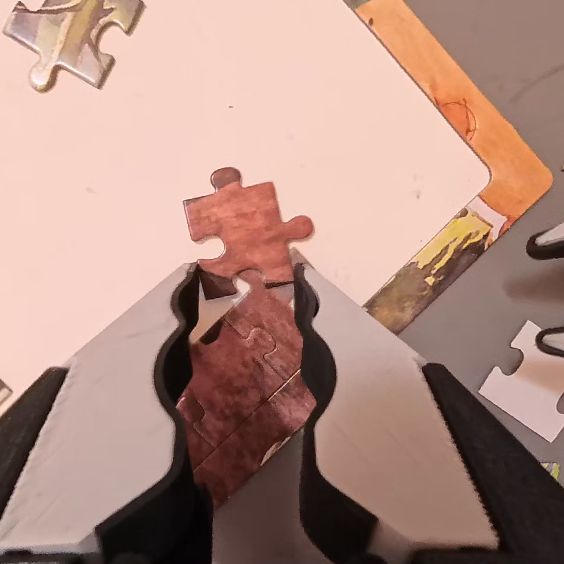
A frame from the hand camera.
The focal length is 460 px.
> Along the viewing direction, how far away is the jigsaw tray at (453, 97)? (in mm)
166mm
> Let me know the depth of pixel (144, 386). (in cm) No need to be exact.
9cm
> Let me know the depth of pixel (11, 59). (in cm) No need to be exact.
15cm
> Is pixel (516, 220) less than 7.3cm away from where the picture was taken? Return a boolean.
false
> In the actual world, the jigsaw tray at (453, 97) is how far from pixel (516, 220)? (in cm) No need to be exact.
5cm
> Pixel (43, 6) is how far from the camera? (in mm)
149mm
